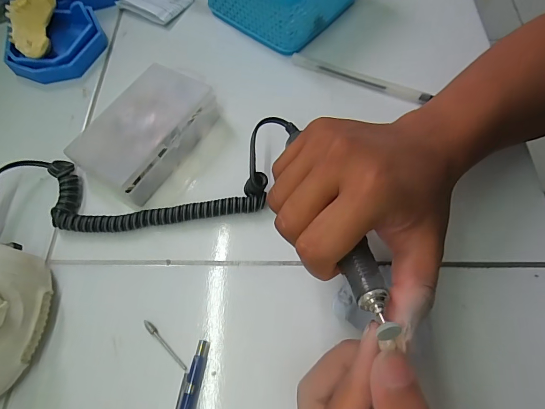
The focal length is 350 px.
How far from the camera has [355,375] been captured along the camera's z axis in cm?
15.4

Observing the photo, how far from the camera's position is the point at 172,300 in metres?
0.260

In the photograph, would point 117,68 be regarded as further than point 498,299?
Yes

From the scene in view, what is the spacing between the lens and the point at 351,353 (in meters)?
0.171

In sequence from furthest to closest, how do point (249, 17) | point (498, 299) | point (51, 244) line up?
point (249, 17)
point (51, 244)
point (498, 299)

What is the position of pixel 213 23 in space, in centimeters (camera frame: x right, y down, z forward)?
(-6.6, -20.3, 38.9)

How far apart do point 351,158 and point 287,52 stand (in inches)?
8.88

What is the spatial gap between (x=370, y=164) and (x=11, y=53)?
374 millimetres

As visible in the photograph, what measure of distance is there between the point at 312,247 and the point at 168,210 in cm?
15.3

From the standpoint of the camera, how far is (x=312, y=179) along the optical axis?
0.610 feet

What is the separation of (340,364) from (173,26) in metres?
0.375

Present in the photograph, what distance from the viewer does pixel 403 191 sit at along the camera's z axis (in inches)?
6.69

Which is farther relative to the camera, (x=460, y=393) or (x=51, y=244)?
(x=51, y=244)

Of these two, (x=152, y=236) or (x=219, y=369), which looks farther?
(x=152, y=236)

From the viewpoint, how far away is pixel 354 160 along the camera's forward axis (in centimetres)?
17.1

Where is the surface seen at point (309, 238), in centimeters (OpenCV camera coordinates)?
(1.8, 1.7, 17.0)

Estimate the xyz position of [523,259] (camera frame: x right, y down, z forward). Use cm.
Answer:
(19.0, 4.2, 26.3)

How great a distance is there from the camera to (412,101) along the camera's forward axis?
0.327 m

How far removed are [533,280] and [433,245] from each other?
0.142 metres

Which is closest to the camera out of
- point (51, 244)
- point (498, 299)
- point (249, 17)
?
point (498, 299)

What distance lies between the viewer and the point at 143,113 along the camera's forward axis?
0.288 m

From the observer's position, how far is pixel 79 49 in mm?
349

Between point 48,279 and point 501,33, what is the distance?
1.994 m
